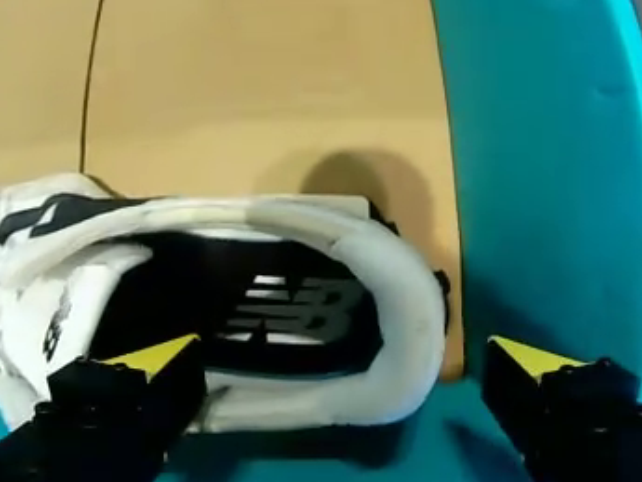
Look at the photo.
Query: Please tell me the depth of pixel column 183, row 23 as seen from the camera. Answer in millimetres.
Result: 189 millimetres
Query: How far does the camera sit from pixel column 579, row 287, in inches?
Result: 4.0 inches
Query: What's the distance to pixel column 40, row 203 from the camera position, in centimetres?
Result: 13.8 centimetres
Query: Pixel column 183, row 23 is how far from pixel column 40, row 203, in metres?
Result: 0.127 metres
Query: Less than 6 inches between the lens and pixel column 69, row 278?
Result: yes
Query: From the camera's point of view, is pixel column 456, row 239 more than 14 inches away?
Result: no
